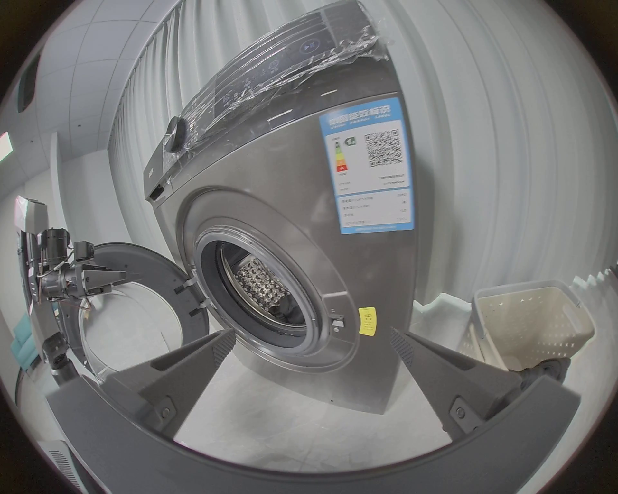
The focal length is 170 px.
Q1. How far is the surface at column 391, row 273 from me, looking through this camera?
A1. I'd estimate 0.160 metres.

Q2. Where along the depth axis is the surface at column 352, row 281, counting from the camera?
A2. 0.185 metres from the camera.

Q3. If I'm looking through this camera, how far away is the surface at column 212, row 220?
A3. Approximately 0.262 metres.

Q4. Which one is more in the foreground, the surface at column 318, row 251 or the surface at column 397, row 114?
A4. That's the surface at column 397, row 114.

Q5. What is the depth value of the surface at column 229, row 186?
A5. I'd estimate 0.200 metres.

Q6. At what distance from the camera does the surface at column 185, row 181 appear?
A6. That's 0.234 metres.

Q7. how far the surface at column 185, row 181 from the surface at column 352, row 281
A7. roughly 0.307 metres

